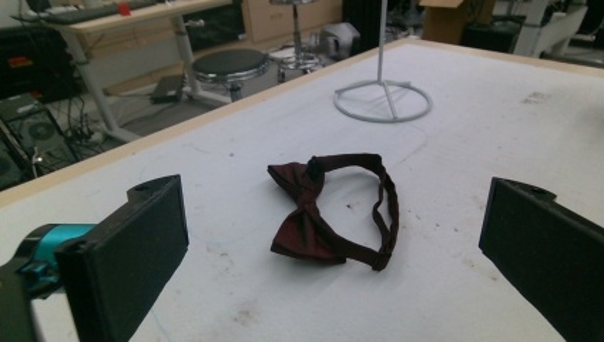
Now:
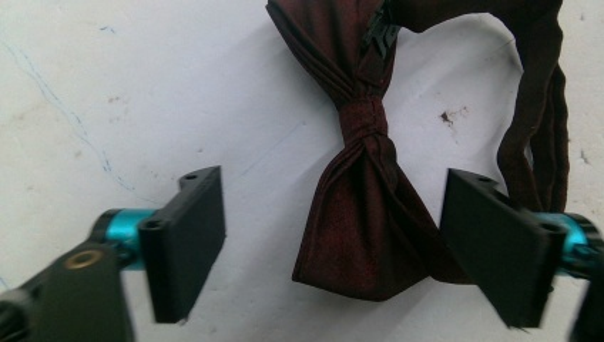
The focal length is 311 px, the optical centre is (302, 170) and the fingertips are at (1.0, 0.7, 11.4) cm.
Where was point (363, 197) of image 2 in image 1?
[303, 223]
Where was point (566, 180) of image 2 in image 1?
[398, 219]
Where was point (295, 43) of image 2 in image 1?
[278, 178]
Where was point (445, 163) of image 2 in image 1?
[349, 222]
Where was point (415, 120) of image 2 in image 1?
[335, 208]
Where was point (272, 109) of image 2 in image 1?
[268, 207]
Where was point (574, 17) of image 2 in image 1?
[407, 169]
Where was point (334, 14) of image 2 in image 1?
[293, 169]
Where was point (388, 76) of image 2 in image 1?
[318, 188]
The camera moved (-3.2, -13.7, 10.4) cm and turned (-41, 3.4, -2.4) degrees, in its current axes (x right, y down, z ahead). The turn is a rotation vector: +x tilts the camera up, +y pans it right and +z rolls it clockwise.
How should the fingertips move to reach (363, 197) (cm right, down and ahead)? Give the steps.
Match in image 1: (303, 223)
Lens distortion: small
Without the rotation = (303, 223) rotated by (41, -3.4, 2.4) degrees = (285, -20)
Disparity in y = -20 - 197 = -217 px
Pixels from centre = -20 - 170 = -190 px
Depth = (focal length · move down - pixels from centre · move ahead) / disparity = (311 · (-13.7) - (-190) · 10.4) / (-217) = (-4260.7 - (-1976)) / (-217) = -2284.7 / (-217) = 10.5 cm
Right of the camera = (x - centre x) · depth / focal length = (363 - 302) · 10.5 / 311 = 2.1 cm
Down from the camera = (y - centre y) · depth / focal length = (197 - 170) · 10.5 / 311 = 0.9 cm
From the fingertips = (right, down, depth) - fingertips = (2.1, 0.9, 10.5) - (1.0, 0.7, 11.4) = (1.1, 0.2, -0.9) cm
Would closing now pinch that exact spot? yes
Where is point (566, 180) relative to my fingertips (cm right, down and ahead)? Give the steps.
Match in image 1: (398, 219)
Lens distortion: small
Without the rotation = (398, 219) rotated by (41, -3.4, 2.4) degrees = (394, -19)
Disparity in y = -19 - 180 = -199 px
Pixels from centre = -19 - 170 = -189 px
Depth = (focal length · move down - pixels from centre · move ahead) / disparity = (311 · (-13.7) - (-189) · 10.4) / (-199) = (-4260.7 - (-1965.6)) / (-199) = -2295.1 / (-199) = 11.5 cm
Right of the camera = (x - centre x) · depth / focal length = (566 - 302) · 11.5 / 311 = 9.8 cm
Down from the camera = (y - centre y) · depth / focal length = (180 - 170) · 11.5 / 311 = 0.4 cm
From the fingertips = (right, down, depth) - fingertips = (9.8, 0.4, 11.5) - (1.0, 0.7, 11.4) = (8.8, -0.3, 0.1) cm
Would closing now pinch that exact spot? no
